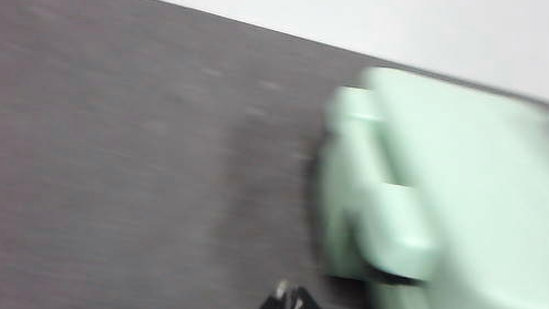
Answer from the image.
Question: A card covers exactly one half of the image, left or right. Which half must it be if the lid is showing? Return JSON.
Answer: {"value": "left"}

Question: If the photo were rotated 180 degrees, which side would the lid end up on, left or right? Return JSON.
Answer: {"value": "left"}

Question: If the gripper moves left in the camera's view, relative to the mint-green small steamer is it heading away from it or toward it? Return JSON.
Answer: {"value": "away from it"}

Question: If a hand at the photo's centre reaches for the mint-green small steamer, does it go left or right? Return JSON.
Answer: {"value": "right"}

